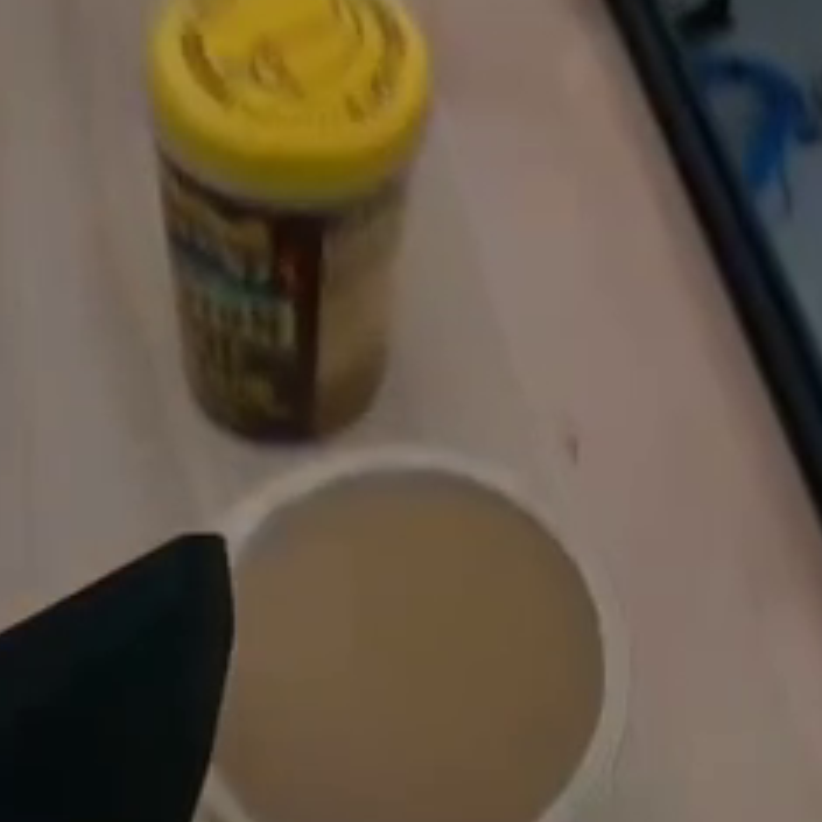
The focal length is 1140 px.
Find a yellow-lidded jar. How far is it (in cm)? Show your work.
Pixel: (288, 36)
Edges: (162, 190), (404, 190)
Size in pixels = 404 − 162 = 242 px
True size ≈ 4.3 cm
Depth = focal length × true size / size in pixels = 1140 × 4.3 / 242 = 20.3 cm
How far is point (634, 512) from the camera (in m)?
0.447
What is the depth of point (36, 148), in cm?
31.1
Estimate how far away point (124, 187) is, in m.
0.308
